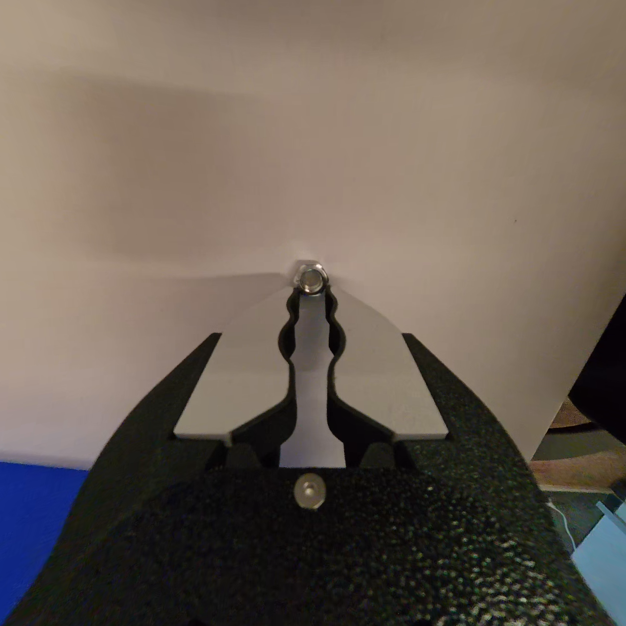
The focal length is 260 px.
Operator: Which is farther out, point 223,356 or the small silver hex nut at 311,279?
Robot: The small silver hex nut at 311,279, I'd say.
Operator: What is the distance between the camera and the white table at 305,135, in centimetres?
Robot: I'd estimate 11.8 centimetres.
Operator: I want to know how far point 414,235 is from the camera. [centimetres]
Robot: Estimated at 13.7 centimetres.
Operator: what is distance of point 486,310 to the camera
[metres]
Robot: I'd estimate 0.154 metres.
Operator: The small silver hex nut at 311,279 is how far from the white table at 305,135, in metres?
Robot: Approximately 0.065 metres.
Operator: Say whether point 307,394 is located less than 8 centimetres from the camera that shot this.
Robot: No
